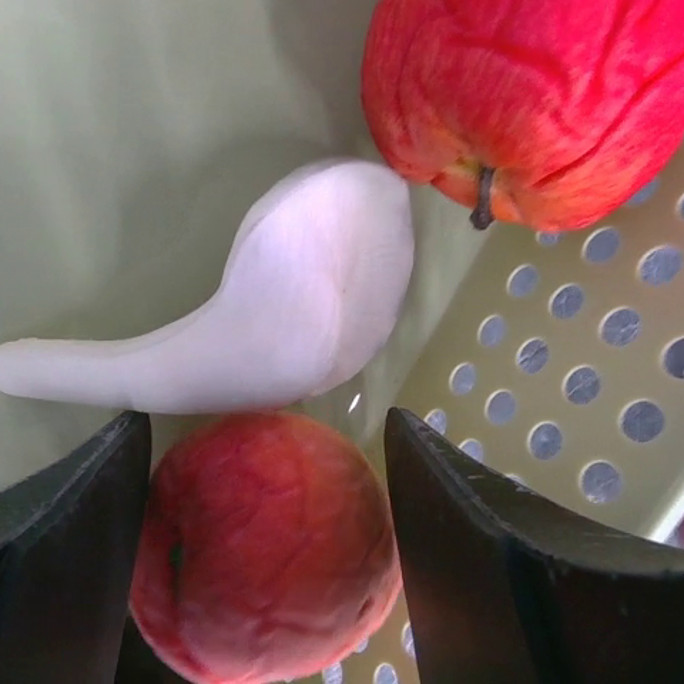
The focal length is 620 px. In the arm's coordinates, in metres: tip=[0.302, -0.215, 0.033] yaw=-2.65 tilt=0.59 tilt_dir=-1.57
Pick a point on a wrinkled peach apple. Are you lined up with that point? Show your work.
Wrinkled peach apple: at (268, 569)
Where the gripper would land: (268, 420)
Gap right in the picture ≈ -0.012 m
Gap up in the picture ≈ -0.010 m
Picture right, in the arm's axes = (cos(yaw), sin(yaw)) = (cos(-2.65), sin(-2.65)) = (-0.882, -0.472)
Picture up, in the arm's axes = (-sin(yaw), cos(yaw)) = (0.472, -0.882)
Move = gap right × picture right + gap up × picture up = -0.012 × (-0.882, -0.472) + (-0.010) × (0.472, -0.882) = (0.006, 0.014) m
Goal = tip + move = (0.302, -0.215) + (0.006, 0.014) = (0.308, -0.201) m
Distance to move = √(0.006² + 0.014²) = 0.015 m
Lined up (within 0.02 m)? 0.015 < 0.02, so yes
